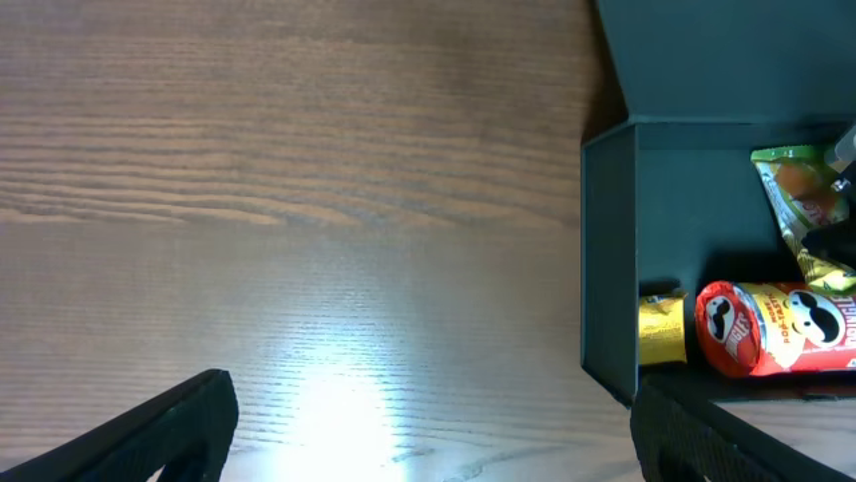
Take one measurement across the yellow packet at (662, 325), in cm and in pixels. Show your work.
Actual size ~ 5.0 cm
Edges: (662, 296), (662, 362)
Size in pixels = 362 - 296 = 66 px
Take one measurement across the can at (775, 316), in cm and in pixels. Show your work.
Actual size ~ 6.0 cm
Edges: (775, 284), (775, 372)
Size in pixels = 372 - 284 = 88 px
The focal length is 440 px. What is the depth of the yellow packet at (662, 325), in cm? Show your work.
Depth = focal length * actual size / size in pixels = 440 * 5.0 / 66 = 33.3 cm
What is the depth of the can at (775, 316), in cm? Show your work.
Depth = focal length * actual size / size in pixels = 440 * 6.0 / 88 = 30.0 cm
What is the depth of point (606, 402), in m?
0.356
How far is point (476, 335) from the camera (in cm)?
35.0
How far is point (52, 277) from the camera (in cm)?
33.6
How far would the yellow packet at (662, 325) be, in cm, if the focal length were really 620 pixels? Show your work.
Depth = focal length * actual size / size in pixels = 620 * 5.0 / 66 = 47.0 cm
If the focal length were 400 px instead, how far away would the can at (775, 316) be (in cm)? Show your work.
Depth = focal length * actual size / size in pixels = 400 * 6.0 / 88 = 27.3 cm
